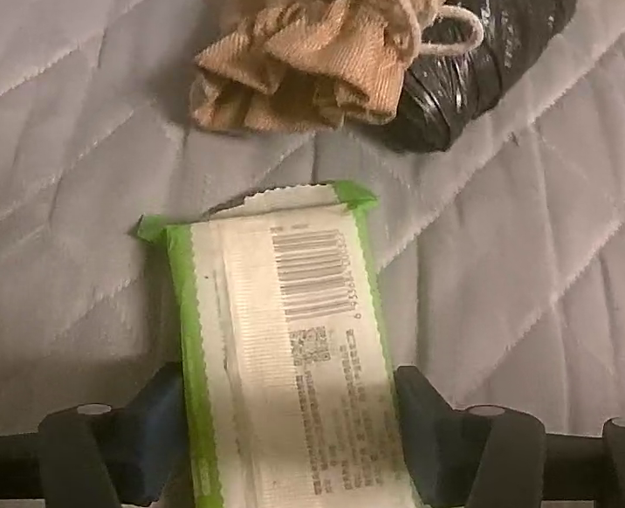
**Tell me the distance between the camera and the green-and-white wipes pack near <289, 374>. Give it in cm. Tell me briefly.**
I'd estimate 13.9 centimetres.

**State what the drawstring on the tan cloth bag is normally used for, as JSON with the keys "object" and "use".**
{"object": "drawstring", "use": "pulling the bag's opening closed"}

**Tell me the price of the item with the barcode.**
Can't tell from the photo.

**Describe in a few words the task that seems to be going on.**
Gripping a green-and-white packet.

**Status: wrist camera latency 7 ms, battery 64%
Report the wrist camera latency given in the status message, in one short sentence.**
The wrist camera latency is 7 ms.

